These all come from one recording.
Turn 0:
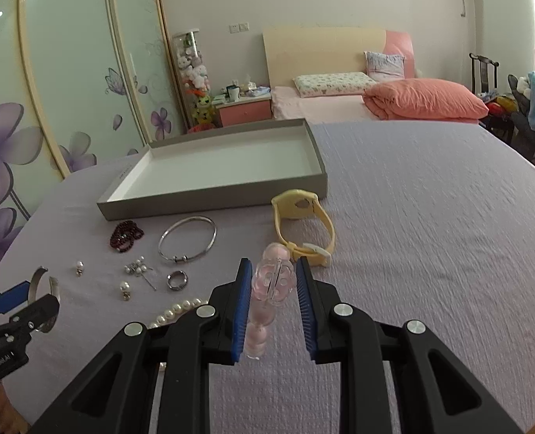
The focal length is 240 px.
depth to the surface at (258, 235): 253 mm
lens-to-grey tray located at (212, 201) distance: 284 mm
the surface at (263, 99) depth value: 1807 mm
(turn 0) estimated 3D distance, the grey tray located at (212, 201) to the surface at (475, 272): 301 mm
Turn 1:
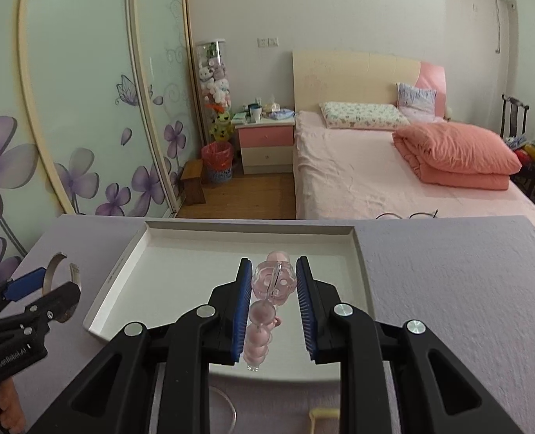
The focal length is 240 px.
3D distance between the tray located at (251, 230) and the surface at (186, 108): 1842 mm
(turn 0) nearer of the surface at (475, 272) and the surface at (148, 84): the surface at (475, 272)
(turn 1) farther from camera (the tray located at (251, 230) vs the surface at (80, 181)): the surface at (80, 181)
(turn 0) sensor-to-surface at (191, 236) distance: 265 mm
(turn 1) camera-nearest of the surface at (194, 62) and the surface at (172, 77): the surface at (172, 77)
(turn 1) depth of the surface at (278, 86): 1869 mm
